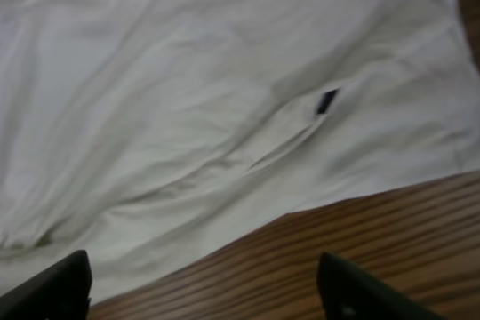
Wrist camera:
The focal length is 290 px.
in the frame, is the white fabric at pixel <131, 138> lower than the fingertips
No
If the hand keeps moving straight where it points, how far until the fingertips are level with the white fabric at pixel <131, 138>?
13.4 cm
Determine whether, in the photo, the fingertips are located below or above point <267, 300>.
Above
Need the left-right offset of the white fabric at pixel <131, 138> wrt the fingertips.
Left 6.2 cm
